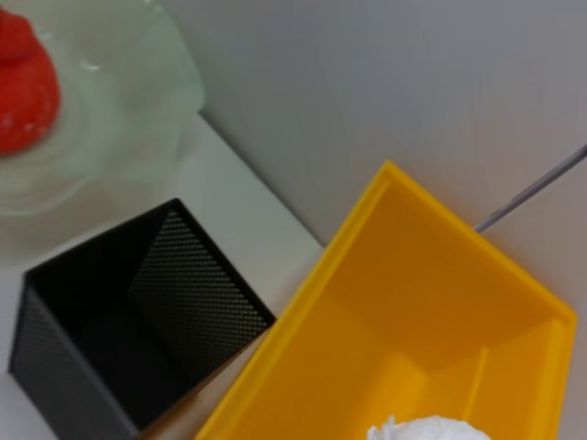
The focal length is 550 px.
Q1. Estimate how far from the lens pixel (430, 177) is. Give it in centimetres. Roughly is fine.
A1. Estimated at 33 centimetres.

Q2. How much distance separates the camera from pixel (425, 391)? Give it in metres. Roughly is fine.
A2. Its depth is about 0.38 metres.

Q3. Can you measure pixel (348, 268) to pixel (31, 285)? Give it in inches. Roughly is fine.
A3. Best guess: 8 inches.

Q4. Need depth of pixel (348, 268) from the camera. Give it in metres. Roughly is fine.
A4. Close to 0.37 metres.

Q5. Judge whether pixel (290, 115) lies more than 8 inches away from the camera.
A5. yes

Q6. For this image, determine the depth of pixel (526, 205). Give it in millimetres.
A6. Roughly 299 millimetres.

